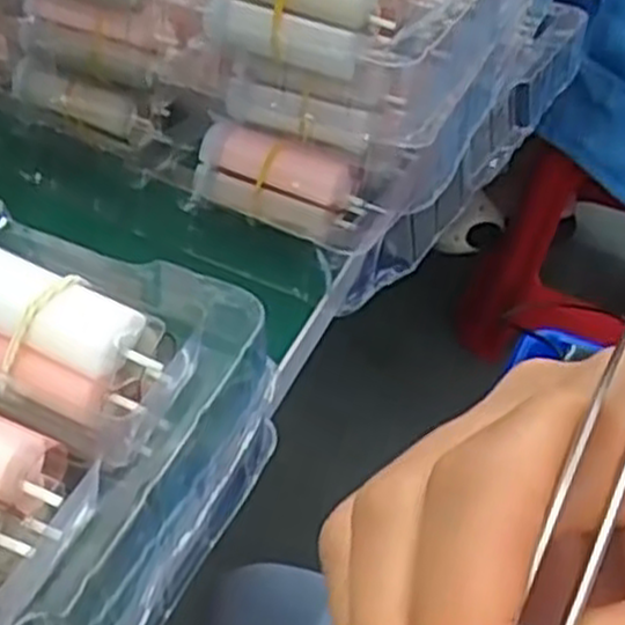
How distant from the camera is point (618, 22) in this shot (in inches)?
42.83

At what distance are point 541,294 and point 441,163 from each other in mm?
929

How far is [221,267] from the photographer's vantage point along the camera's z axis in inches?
13.59

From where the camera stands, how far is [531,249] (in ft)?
4.726

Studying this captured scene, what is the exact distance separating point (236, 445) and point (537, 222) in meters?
1.232

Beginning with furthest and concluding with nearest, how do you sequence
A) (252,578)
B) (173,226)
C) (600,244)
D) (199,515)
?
(600,244) > (252,578) > (173,226) > (199,515)

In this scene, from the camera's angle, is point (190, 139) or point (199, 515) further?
point (190, 139)

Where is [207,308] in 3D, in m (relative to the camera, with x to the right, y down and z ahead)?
(-0.029, -0.001, 0.242)

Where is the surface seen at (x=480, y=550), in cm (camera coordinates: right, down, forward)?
(2.4, 3.4, 12.8)

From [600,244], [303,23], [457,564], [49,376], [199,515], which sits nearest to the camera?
[457,564]

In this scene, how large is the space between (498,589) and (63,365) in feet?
0.443

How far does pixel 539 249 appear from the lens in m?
1.449

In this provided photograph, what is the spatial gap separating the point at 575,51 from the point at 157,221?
0.282 meters

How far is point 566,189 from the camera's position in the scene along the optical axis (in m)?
1.416

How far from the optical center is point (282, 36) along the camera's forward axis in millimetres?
324

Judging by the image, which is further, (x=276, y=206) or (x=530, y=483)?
(x=276, y=206)

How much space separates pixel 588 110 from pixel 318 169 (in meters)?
0.870

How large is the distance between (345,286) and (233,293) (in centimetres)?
8.6

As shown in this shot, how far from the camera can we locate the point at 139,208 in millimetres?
357

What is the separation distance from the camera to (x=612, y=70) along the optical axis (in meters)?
1.113

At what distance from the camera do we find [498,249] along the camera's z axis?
1.420 metres

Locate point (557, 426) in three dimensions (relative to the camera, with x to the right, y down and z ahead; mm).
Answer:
(37, 17, 136)

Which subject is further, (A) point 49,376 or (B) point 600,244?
(B) point 600,244
